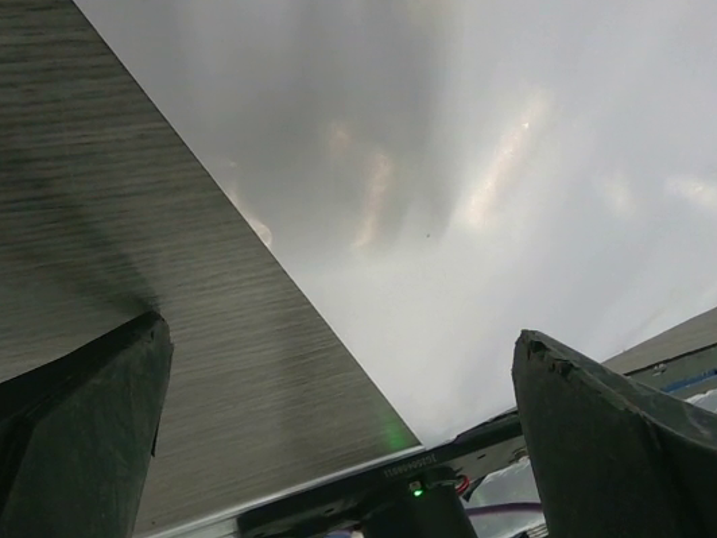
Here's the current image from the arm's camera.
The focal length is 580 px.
(1) What depth would a depth sensor at the camera report for the surface at [220, 120]?
Solution: 110 millimetres.
(2) What depth would a depth sensor at the camera report for the surface at [666, 537]?
Solution: 77 millimetres.
(3) What depth would a depth sensor at the camera report for the surface at [497, 45]?
Solution: 121 millimetres.
(4) What depth would a depth sensor at the camera report for the surface at [462, 356]?
Solution: 249 millimetres.
(5) What depth would a depth sensor at the camera report for the surface at [433, 440]?
Solution: 331 millimetres.
(6) What depth would a depth sensor at the camera report for the surface at [58, 96]?
Solution: 95 millimetres.
(7) How far is it from the surface at [666, 537] over to the surface at [497, 45]?
Solution: 94 millimetres.
